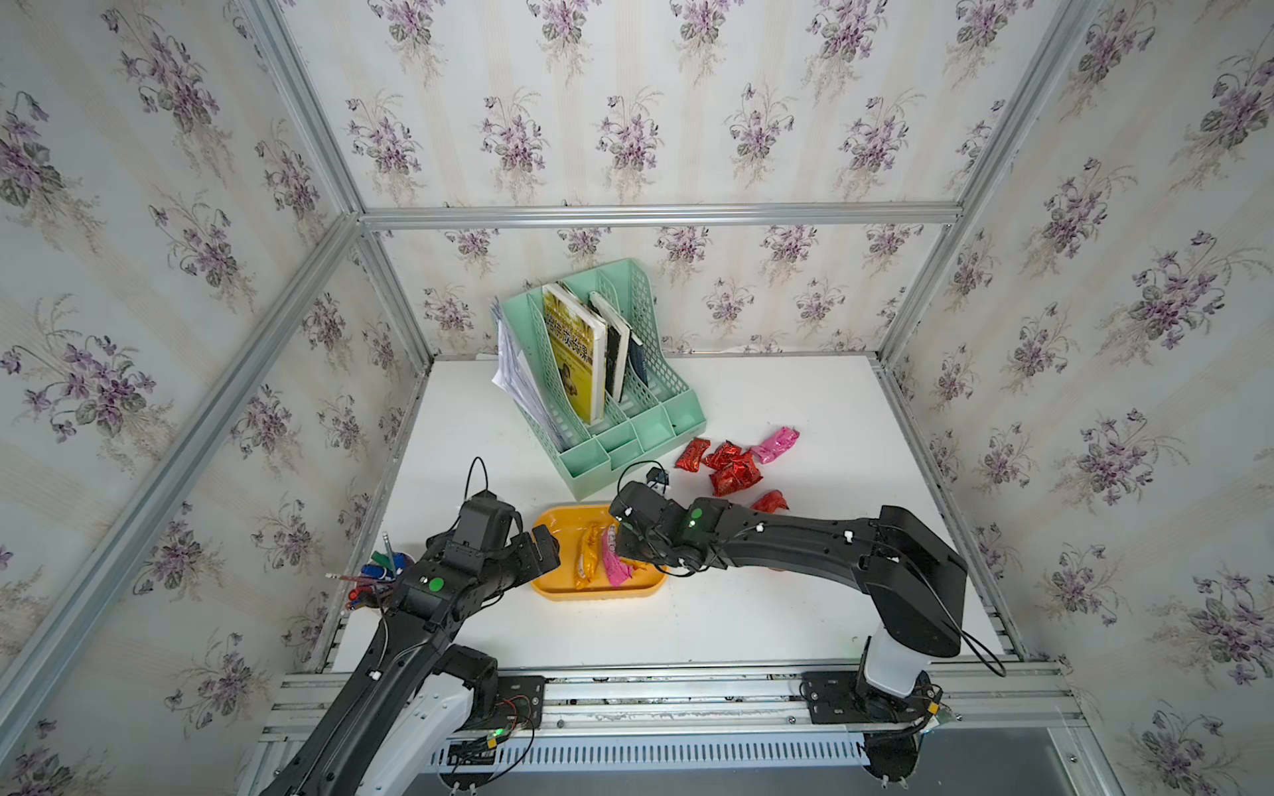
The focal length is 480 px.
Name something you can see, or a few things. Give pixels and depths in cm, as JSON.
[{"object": "dark blue book", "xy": [638, 362], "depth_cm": 105.8}, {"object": "yellow cover book", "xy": [579, 336], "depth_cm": 94.6}, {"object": "black white book", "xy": [617, 331], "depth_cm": 98.2}, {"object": "white paper stack", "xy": [511, 374], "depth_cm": 79.6}, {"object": "mint green file organizer", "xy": [594, 347], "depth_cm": 93.1}]
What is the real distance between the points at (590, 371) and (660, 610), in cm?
46.3
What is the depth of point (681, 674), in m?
0.778
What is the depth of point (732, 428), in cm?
108.4
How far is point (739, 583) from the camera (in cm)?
88.0
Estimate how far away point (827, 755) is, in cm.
70.8
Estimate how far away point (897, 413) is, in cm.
115.5
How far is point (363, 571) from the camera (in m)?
0.758
